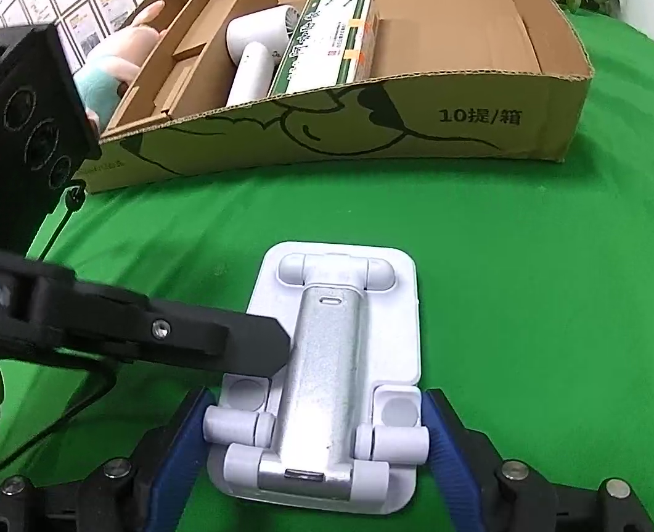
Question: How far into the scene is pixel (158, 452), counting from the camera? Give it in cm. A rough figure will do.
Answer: 7

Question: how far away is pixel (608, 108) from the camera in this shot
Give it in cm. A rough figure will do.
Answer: 23

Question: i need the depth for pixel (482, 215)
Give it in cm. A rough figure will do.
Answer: 18

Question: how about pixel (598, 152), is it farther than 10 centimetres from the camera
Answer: Yes

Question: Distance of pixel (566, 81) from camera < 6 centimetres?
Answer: No

